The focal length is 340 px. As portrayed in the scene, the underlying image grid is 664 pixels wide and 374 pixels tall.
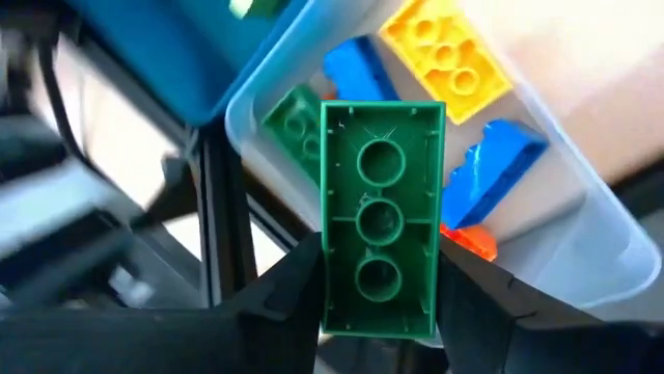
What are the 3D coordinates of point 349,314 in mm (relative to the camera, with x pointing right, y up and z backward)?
(4, -35, -94)

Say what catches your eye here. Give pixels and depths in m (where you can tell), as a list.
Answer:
- clear bin (612, 244)
- green brick (381, 217): 0.091 m

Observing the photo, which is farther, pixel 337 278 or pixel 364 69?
pixel 364 69

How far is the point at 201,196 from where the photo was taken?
0.181m

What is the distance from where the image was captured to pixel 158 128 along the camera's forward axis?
0.274m

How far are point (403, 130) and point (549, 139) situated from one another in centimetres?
14.5

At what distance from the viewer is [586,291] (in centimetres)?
15.9

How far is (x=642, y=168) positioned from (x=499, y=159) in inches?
3.16

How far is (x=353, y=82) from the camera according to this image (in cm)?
18.1

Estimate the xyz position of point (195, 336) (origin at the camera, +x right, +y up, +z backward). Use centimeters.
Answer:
(-1.5, -1.5, -3.5)

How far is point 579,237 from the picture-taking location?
7.41 inches

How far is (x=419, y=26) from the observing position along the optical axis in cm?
16.2

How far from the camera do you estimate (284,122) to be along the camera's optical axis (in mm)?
193

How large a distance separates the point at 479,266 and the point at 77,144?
39.5 cm

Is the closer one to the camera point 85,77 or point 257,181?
point 257,181

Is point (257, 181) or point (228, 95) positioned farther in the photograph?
point (257, 181)

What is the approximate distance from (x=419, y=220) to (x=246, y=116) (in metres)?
0.136

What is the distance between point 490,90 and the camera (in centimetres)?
16.2
